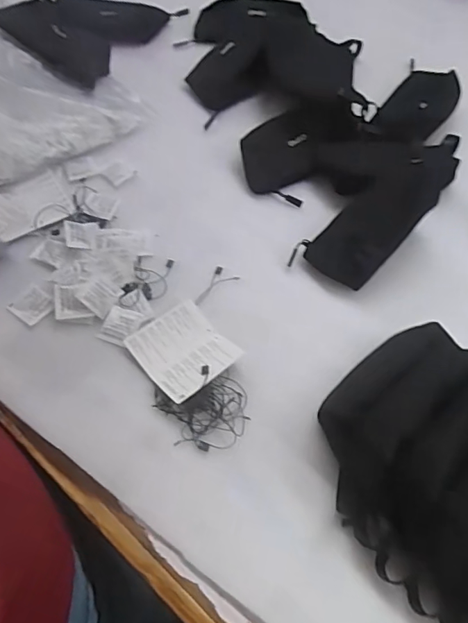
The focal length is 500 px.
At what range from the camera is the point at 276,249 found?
0.62 m

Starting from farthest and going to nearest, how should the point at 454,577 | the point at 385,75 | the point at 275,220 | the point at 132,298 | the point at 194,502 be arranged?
the point at 385,75
the point at 275,220
the point at 132,298
the point at 194,502
the point at 454,577

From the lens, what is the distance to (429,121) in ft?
2.33

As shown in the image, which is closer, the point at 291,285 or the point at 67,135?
the point at 291,285

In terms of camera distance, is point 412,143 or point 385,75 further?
point 385,75

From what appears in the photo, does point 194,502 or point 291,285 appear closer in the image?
point 194,502

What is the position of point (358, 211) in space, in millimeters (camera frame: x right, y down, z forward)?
(154, -123, 622)

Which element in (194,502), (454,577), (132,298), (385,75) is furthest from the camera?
(385,75)

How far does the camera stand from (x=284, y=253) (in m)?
0.62

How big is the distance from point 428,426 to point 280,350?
16.9cm

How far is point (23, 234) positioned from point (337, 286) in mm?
380

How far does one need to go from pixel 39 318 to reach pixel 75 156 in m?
0.24

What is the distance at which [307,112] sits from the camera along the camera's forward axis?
2.292 ft

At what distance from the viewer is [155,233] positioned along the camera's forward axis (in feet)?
2.04

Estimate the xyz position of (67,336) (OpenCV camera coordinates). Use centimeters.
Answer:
(-18.0, 2.7, 54.3)

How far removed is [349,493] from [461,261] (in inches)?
13.70

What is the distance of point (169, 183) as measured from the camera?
674 mm

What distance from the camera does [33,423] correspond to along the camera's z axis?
493 mm

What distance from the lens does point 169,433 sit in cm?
49.8

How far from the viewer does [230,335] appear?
21.74 inches

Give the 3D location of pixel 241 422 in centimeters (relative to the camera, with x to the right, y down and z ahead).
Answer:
(0.7, 11.1, 50.3)

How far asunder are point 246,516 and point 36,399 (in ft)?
0.78

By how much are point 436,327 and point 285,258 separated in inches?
7.59
